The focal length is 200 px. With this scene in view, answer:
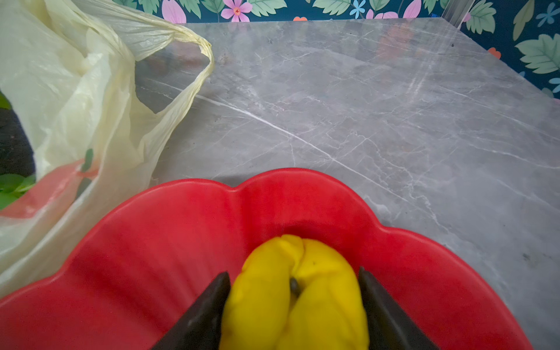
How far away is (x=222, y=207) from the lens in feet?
0.40

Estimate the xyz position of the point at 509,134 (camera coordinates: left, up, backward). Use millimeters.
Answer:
(-249, 37, -224)

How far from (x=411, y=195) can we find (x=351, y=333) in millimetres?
141

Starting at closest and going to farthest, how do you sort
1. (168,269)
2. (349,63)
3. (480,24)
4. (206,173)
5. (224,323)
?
(224,323) < (168,269) < (206,173) < (349,63) < (480,24)

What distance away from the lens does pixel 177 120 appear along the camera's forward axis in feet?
0.54

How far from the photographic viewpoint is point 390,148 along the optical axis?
0.680ft

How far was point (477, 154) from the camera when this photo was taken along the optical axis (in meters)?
0.21

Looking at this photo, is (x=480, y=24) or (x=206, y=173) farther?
(x=480, y=24)

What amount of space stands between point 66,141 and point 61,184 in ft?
0.11

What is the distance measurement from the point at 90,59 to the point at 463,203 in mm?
301

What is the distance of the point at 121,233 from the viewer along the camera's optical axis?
0.350 ft

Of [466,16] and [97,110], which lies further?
[466,16]

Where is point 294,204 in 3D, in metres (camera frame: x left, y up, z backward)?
(-0.001, -0.021, -0.126)

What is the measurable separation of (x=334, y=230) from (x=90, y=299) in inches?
5.20

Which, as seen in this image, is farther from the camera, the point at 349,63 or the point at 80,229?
the point at 349,63

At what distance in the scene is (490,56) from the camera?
0.33 m

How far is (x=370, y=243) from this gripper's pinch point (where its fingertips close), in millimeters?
50

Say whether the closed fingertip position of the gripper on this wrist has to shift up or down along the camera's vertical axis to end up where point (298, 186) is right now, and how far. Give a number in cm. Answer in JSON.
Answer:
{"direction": "up", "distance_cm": 4.0}

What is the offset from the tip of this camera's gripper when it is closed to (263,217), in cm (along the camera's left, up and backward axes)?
(1.8, 2.1, -3.3)

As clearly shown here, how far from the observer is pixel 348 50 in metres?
0.33

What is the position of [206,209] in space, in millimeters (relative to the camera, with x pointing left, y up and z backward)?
(54, -24, -121)

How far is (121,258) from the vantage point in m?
0.11

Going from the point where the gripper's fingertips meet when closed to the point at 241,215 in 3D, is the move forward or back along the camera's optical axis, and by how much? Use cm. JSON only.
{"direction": "forward", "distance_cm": 2.9}

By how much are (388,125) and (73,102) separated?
10.43 inches

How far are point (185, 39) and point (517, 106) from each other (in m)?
0.42

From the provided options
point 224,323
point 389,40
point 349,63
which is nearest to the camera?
point 224,323

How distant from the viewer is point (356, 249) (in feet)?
0.39
